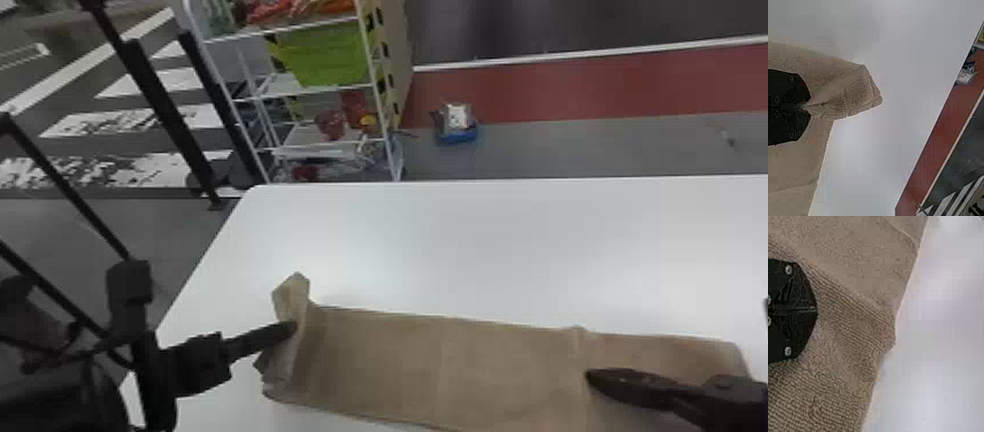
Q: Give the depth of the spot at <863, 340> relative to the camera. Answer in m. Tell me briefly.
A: Its depth is about 0.230 m.
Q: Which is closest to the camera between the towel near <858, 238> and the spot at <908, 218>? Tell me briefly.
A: That would be the towel near <858, 238>.
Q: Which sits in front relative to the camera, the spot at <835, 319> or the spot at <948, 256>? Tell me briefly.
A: The spot at <835, 319> sits closer.
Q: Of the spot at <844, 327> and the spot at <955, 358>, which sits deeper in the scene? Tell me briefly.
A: The spot at <955, 358> is the more distant one.
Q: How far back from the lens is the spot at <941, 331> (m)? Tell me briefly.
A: The spot at <941, 331> sits about 0.313 m away.
